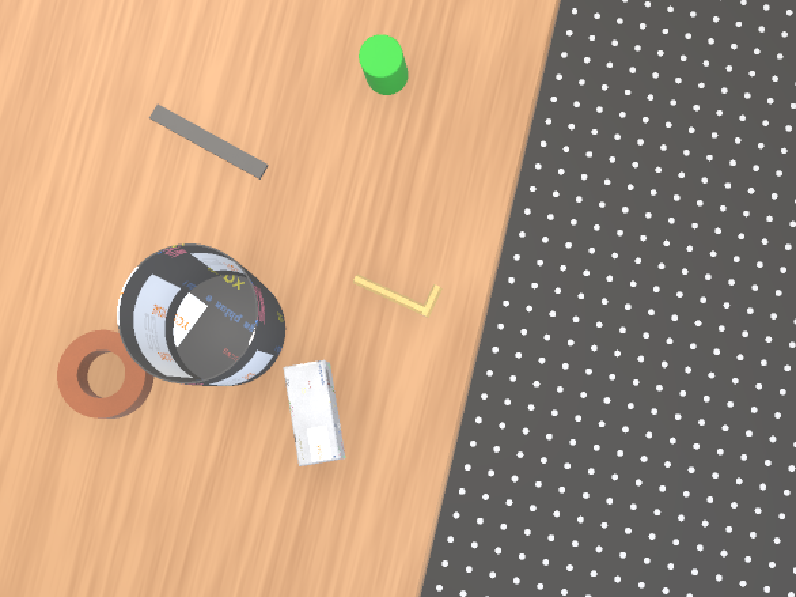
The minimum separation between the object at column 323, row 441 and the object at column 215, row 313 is 0.011 metres.
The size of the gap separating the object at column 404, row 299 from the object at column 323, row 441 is 0.055 metres.
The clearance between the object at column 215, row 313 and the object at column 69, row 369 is 0.017 metres.
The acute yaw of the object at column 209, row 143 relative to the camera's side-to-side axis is 30 deg.
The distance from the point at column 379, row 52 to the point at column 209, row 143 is 0.136 metres.
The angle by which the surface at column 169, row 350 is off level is 87 deg.
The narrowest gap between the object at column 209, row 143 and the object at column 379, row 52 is 0.088 metres.
